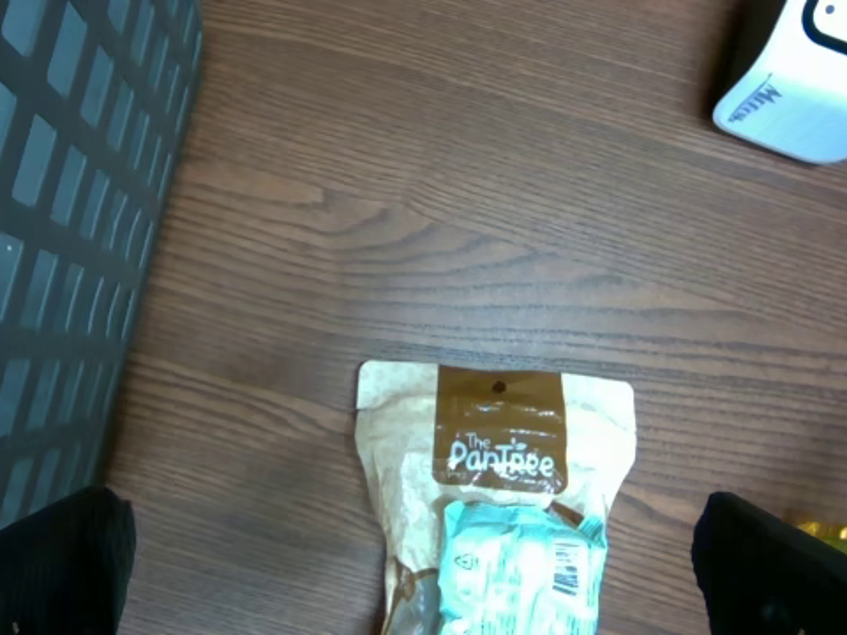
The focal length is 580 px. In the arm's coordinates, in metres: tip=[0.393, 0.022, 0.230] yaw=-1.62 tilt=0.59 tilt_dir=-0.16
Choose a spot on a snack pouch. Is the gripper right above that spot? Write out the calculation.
Snack pouch: at (496, 450)
Going straight down, the gripper lands at: (370, 433)
Offset right in the picture ≈ 0.065 m
Offset up in the picture ≈ -0.008 m
Picture right, in the arm's axes = (cos(yaw), sin(yaw)) = (cos(-1.62), sin(-1.62)) = (-0.049, -0.999)
Picture up, in the arm's axes = (-sin(yaw), cos(yaw)) = (0.999, -0.049)
Move = offset right × picture right + offset up × picture up = 0.065 × (-0.049, -0.999) + (-0.008) × (0.999, -0.049) = (-0.011, -0.065) m
Goal = tip + move = (0.393, 0.022) + (-0.011, -0.065) = (0.382, -0.043) m
Distance to move = √((-0.011)² + (-0.065)²) = 0.066 m
Lined up (within 0.02 m)? 0.066 ≥ 0.02, so no
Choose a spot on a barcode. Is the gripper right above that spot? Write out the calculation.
Barcode: at (567, 549)
Going straight down, the gripper lands at: (370, 433)
Offset right in the picture ≈ 0.094 m
Offset up in the picture ≈ -0.052 m
Picture right, in the arm's axes = (cos(yaw), sin(yaw)) = (cos(-1.62), sin(-1.62)) = (-0.049, -0.999)
Picture up, in the arm's axes = (-sin(yaw), cos(yaw)) = (0.999, -0.049)
Move = offset right × picture right + offset up × picture up = 0.094 × (-0.049, -0.999) + (-0.052) × (0.999, -0.049) = (-0.057, -0.091) m
Goal = tip + move = (0.393, 0.022) + (-0.057, -0.091) = (0.336, -0.069) m
Distance to move = √((-0.057)² + (-0.091)²) = 0.107 m
Lined up (within 0.02 m)? 0.107 ≥ 0.02, so no
